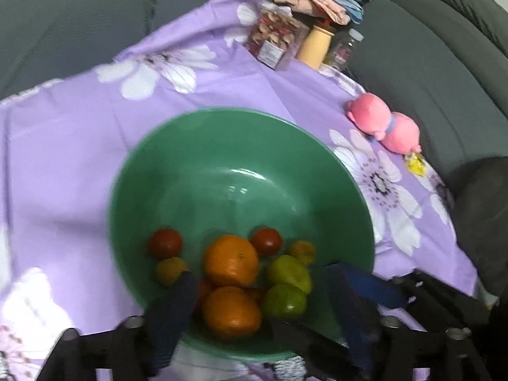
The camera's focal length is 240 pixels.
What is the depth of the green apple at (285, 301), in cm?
18.1
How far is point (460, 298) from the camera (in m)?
0.116
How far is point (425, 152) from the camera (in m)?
0.519
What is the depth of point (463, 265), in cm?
43.5
